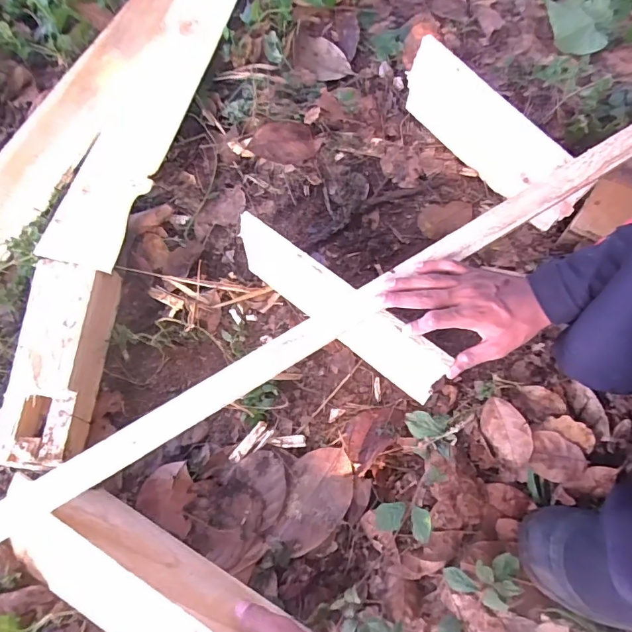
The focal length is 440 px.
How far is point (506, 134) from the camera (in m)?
0.616
